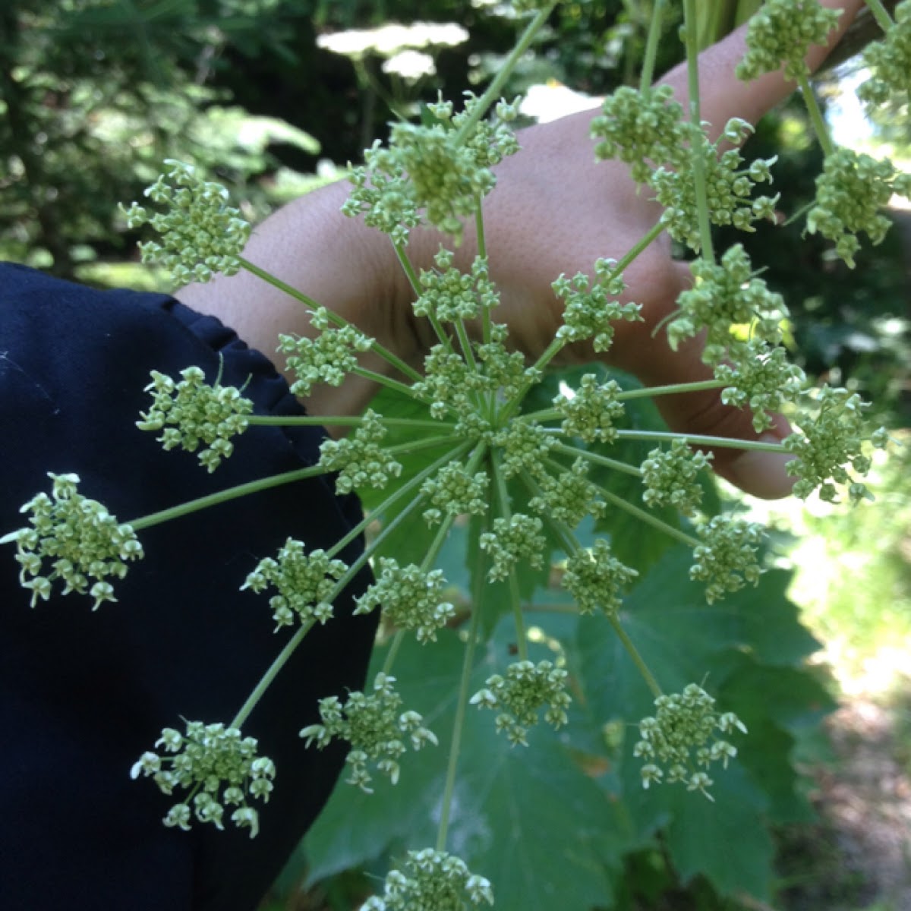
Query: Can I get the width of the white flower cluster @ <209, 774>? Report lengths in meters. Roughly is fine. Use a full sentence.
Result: From the image, the width of the white flower cluster @ <209, 774> is estimated at 0.02 m.
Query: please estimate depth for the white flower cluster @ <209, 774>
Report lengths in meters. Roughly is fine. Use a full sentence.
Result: The white flower cluster @ <209, 774> has a depth from the camera of 0.20 m.
